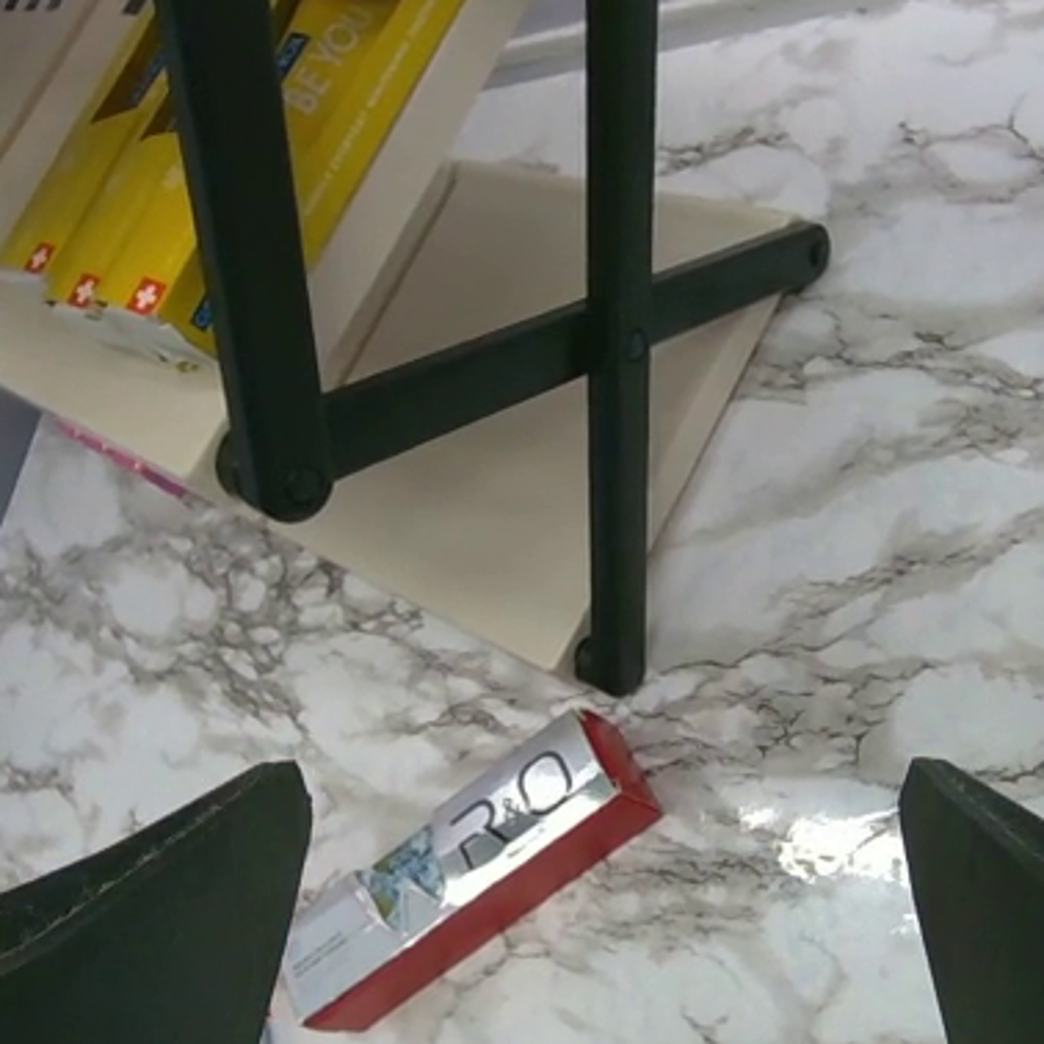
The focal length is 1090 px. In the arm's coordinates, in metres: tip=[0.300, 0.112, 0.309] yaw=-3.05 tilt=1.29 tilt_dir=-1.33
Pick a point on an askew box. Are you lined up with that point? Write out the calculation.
Askew box: pixel (564, 802)
Where the gripper would land if it went straight down: (1003, 968)
Error right in the picture ≈ -0.159 m
Error up in the picture ≈ 0.071 m
Picture right, in the arm's axes = (cos(yaw), sin(yaw)) = (cos(-3.05), sin(-3.05)) = (-0.996, -0.091)
Picture up, in the arm's axes = (-sin(yaw), cos(yaw)) = (0.091, -0.996)
Move = error right * picture right + error up * picture up = -0.159 * (-0.996, -0.091) + 0.071 * (0.091, -0.996) = (0.165, -0.056) m
Target = tip + move = (0.300, 0.112) + (0.165, -0.056) = (0.465, 0.056) m
Length of the move = sqrt(0.165^2 + (-0.056)^2) = 0.174 m
Lined up (within 0.02 m)? 0.174 >= 0.02, so no
